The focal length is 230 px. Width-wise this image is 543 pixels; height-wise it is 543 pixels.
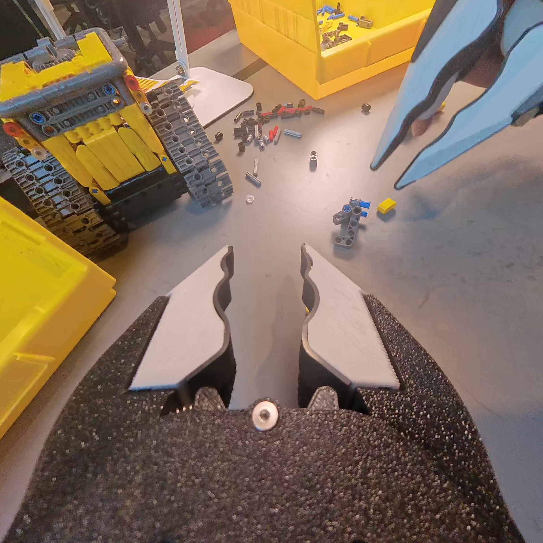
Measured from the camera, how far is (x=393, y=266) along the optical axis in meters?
0.181

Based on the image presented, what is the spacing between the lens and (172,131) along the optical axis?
202 mm

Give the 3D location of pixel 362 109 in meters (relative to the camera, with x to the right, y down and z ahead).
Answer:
(0.112, -0.198, 0.278)

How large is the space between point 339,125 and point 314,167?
7.7 cm

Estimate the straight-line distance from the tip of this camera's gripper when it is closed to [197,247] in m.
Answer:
0.094

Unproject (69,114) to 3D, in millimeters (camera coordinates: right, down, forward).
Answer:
(-137, -106, 154)

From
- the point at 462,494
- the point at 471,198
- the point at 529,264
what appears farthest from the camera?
the point at 471,198

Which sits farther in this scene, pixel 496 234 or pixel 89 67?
pixel 496 234

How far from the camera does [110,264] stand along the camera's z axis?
8.60 inches

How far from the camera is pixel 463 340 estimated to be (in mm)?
150

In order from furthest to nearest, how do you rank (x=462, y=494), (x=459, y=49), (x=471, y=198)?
1. (x=471, y=198)
2. (x=459, y=49)
3. (x=462, y=494)

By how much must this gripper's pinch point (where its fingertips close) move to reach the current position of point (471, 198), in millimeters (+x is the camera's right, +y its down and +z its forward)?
(176, -50, 48)

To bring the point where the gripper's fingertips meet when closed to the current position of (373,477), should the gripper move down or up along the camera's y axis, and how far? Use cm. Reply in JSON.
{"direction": "down", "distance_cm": 5.3}

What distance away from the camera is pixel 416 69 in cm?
14.8

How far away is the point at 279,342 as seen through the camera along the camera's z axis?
16.5cm

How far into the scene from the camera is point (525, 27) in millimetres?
131

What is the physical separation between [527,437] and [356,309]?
13.5 cm

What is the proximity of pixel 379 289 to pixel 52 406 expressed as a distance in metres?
0.254

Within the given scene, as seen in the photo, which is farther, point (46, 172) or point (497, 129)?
point (46, 172)

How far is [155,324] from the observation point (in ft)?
0.263

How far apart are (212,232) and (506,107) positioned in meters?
0.217

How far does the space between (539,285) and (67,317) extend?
32.5 cm

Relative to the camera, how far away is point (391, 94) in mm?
289

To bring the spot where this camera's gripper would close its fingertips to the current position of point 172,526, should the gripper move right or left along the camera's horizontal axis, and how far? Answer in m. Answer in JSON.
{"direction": "left", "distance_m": 0.016}

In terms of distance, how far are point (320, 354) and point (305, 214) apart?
16.7 cm

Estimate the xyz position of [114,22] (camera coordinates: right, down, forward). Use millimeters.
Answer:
(-1035, -1636, 1499)

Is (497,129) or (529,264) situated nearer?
(497,129)
